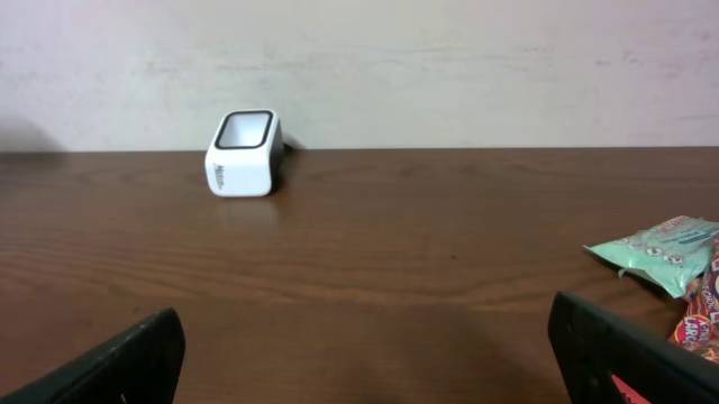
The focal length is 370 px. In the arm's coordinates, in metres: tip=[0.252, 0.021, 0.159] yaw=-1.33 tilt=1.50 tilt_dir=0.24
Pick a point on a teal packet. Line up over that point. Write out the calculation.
Teal packet: pixel (663, 254)
Spot straight below the gripper: below the image
Offset right in the image ≈ 0.260 m
Offset up in the image ≈ 0.187 m
Image right, in the arm's axes = (cos(yaw), sin(yaw)) = (cos(-1.33), sin(-1.33)) = (0.238, -0.971)
Image up, in the arm's axes = (-sin(yaw), cos(yaw)) = (0.971, 0.238)
Move = offset right * image right + offset up * image up = 0.260 * (0.238, -0.971) + 0.187 * (0.971, 0.238) = (0.243, -0.208) m
Target = tip + move = (0.252, 0.021) + (0.243, -0.208) = (0.495, -0.187) m
Length of the move = sqrt(0.243^2 + (-0.208)^2) = 0.320 m
Lined up already (within 0.02 m)? 0.320 >= 0.02, so no
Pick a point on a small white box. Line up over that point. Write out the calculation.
Small white box: pixel (243, 157)
Spot straight below the gripper: below the image
Offset right in the image ≈ -0.155 m
Offset up in the image ≈ 0.377 m
Image right, in the arm's axes = (cos(yaw), sin(yaw)) = (cos(-1.33), sin(-1.33)) = (0.238, -0.971)
Image up, in the arm's axes = (-sin(yaw), cos(yaw)) = (0.971, 0.238)
Move = offset right * image right + offset up * image up = -0.155 * (0.238, -0.971) + 0.377 * (0.971, 0.238) = (0.329, 0.240) m
Target = tip + move = (0.252, 0.021) + (0.329, 0.240) = (0.581, 0.261) m
Length of the move = sqrt(0.329^2 + 0.240^2) = 0.407 m
Lined up already (within 0.02 m)? 0.407 >= 0.02, so no
